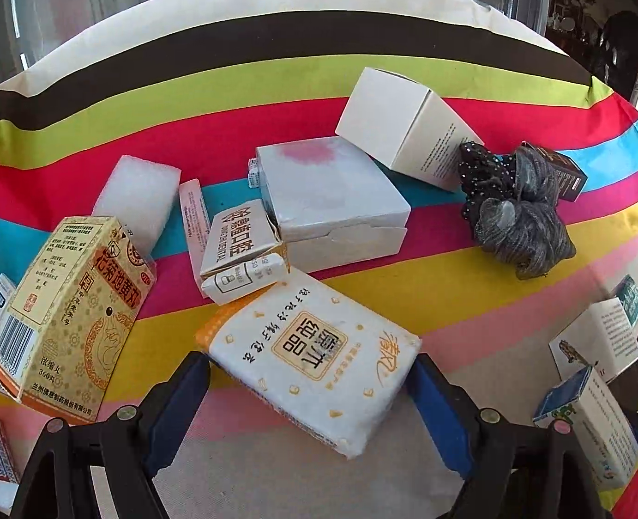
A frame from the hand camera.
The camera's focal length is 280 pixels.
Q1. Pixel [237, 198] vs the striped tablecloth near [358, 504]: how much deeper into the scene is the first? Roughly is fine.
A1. roughly 4 inches

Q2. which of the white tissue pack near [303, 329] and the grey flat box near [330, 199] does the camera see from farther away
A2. the grey flat box

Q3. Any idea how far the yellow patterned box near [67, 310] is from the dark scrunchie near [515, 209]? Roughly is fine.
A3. roughly 9 inches

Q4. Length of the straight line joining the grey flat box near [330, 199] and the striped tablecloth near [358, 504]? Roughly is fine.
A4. roughly 5 inches

